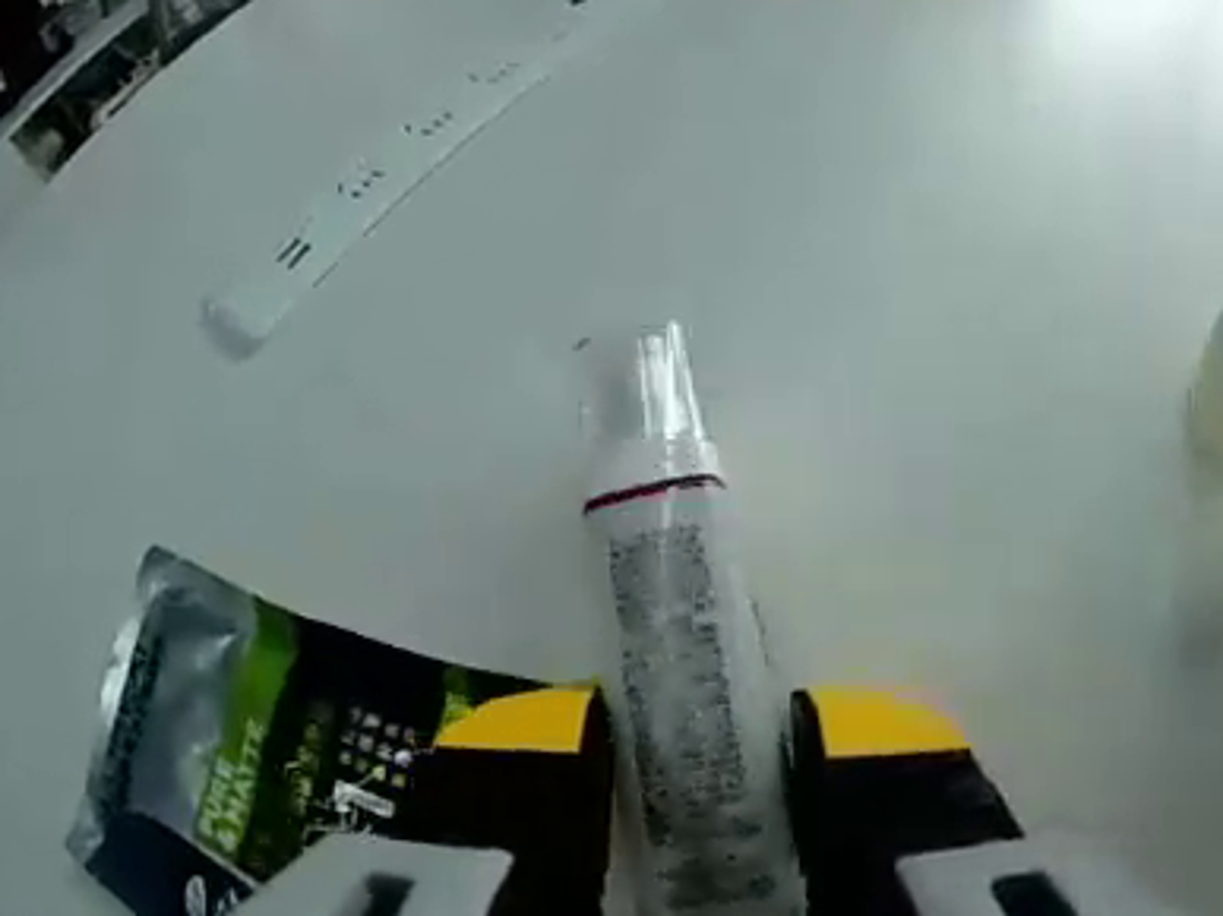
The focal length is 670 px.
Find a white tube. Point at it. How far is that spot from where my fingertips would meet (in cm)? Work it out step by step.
Where the fingertips would meet: at (691, 648), depth ~ 12.4 cm
White tube: at (696, 696), depth ~ 9.9 cm
Ahead = object depth - fingertip depth = 9.9 - 12.4 = -2.5 cm
Right of the fingertips ~ 0.1 cm
Down from the fingertips ~ -0.2 cm
Straight-line distance = sqrt(ahead**2 + right**2 + down**2) = sqrt((-2.5)**2 + 0.1**2 + (-0.2)**2) = 2.5 cm
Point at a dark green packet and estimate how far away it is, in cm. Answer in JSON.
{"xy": [267, 728], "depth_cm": 12.4}
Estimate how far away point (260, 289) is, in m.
0.216
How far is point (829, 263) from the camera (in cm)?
18.1
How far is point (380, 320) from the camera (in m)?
0.194
